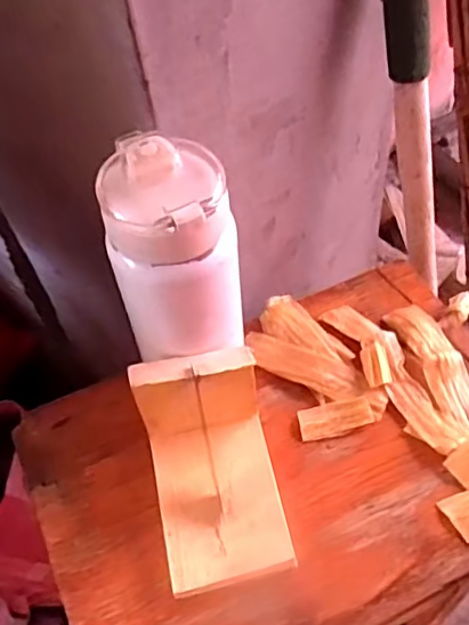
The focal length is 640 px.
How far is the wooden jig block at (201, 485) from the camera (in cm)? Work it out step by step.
Opposite edges: (189, 356), (236, 581)
Actual size ≈ 14.2 cm
Size in pixels = √((236 - 189)² + (581 - 356)²) = 230 px
Depth = focal length × actual size / size in pixels = 640 × 14.2 / 230 = 39.5 cm
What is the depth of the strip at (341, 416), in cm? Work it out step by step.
Opposite edges: (298, 427), (386, 404)
Actual size ≈ 6.5 cm
Size in pixels = √((386 - 298)² + (427 - 404)²) = 91 px
Depth = focal length × actual size / size in pixels = 640 × 6.5 / 91 = 45.7 cm
